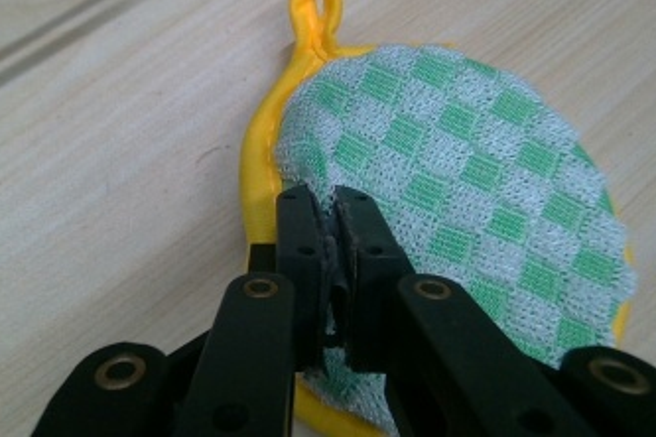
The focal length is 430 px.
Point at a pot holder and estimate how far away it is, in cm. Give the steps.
Location: (396, 121)
Edges: (265, 99), (623, 244)
Span in pixels = sqrt((623 - 265)^2 + (244 - 99)^2) = 386 px
Real span ≈ 10.9 cm
Depth = focal length * real span / span in pixels = 430 * 10.9 / 386 = 12.1 cm
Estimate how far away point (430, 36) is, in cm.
15.8
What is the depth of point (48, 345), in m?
0.12
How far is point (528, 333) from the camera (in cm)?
10.7
